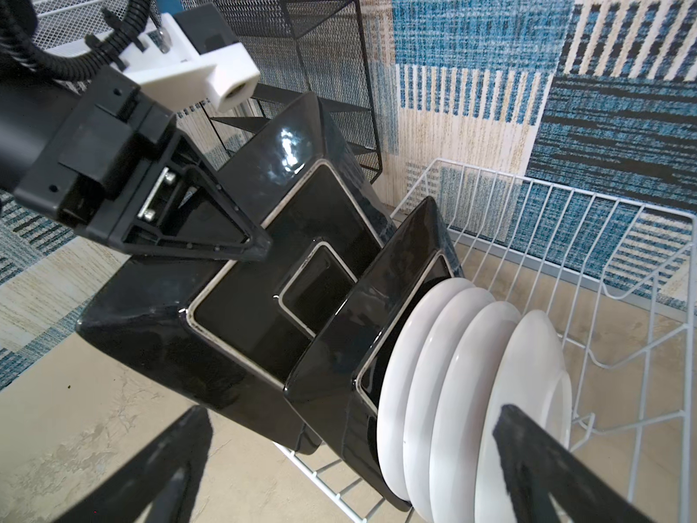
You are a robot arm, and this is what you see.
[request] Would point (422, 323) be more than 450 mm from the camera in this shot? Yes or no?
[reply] No.
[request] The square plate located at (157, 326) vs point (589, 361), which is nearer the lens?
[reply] The square plate located at (157, 326).
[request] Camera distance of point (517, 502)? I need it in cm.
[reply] Approx. 8.4 cm.
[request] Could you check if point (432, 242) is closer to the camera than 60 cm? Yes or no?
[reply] Yes.
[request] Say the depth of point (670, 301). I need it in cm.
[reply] Approx. 41.0 cm.
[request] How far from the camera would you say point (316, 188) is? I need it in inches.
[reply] Approx. 9.0 in.
